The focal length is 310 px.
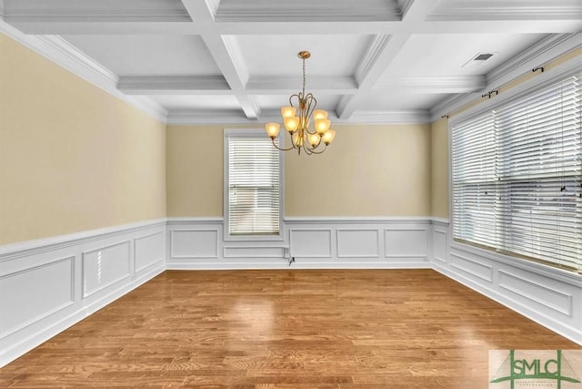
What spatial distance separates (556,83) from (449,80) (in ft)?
3.80

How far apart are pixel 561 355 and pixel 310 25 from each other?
3278 mm

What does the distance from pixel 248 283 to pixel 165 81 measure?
9.51 ft

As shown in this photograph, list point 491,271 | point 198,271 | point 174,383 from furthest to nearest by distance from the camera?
1. point 198,271
2. point 491,271
3. point 174,383

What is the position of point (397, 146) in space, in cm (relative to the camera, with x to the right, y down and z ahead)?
(185, -84, 536)

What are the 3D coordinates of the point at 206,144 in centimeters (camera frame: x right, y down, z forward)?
(-145, -86, 531)

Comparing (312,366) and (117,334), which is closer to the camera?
(312,366)

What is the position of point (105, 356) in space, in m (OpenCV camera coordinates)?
(-1.46, 1.28, 2.44)

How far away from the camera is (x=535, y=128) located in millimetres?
3113

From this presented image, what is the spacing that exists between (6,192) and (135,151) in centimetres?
202

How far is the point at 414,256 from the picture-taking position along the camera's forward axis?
5.35 metres

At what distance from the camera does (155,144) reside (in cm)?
488

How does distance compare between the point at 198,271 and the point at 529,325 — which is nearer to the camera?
the point at 529,325

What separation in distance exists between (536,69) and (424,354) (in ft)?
9.59

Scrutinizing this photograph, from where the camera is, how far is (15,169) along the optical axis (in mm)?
2418

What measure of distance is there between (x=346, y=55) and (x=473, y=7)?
1.20 m

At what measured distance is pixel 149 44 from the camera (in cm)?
295

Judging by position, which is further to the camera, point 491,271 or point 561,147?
point 491,271

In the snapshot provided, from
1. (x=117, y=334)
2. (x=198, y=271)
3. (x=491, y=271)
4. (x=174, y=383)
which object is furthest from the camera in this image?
(x=198, y=271)

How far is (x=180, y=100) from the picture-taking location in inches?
183

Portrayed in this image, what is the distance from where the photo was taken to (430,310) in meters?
3.37

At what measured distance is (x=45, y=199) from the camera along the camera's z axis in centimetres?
270

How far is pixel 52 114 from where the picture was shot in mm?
2791
